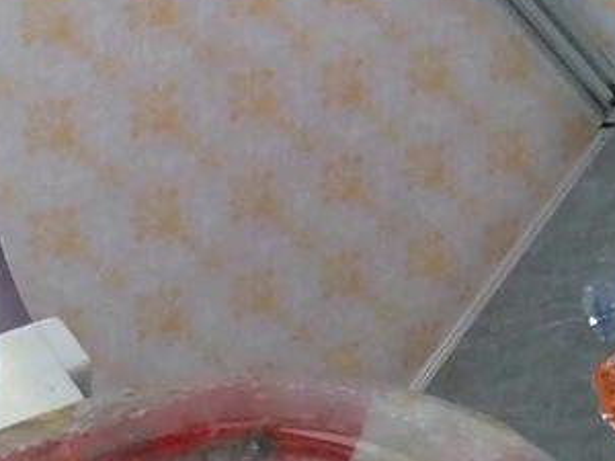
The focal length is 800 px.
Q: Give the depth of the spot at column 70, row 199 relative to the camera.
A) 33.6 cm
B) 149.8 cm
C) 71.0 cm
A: C
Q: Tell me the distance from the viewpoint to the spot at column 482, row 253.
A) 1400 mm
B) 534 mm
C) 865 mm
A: C
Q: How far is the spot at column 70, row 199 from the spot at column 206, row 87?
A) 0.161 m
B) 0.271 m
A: A
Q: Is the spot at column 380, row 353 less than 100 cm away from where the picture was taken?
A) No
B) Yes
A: B
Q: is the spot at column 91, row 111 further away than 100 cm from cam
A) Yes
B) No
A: B
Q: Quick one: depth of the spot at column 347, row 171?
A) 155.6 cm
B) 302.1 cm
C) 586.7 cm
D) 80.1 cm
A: D
